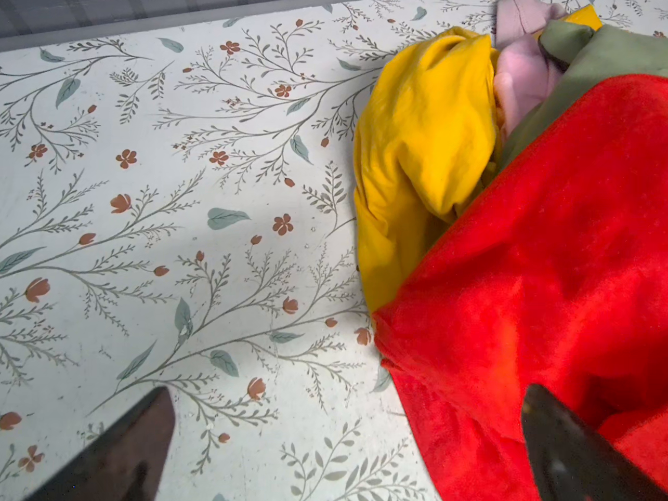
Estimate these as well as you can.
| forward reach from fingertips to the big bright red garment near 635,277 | 0.059 meters. |
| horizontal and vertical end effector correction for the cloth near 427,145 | 0.054 meters to the right and 0.019 meters up. |
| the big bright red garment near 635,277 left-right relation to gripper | Right. |
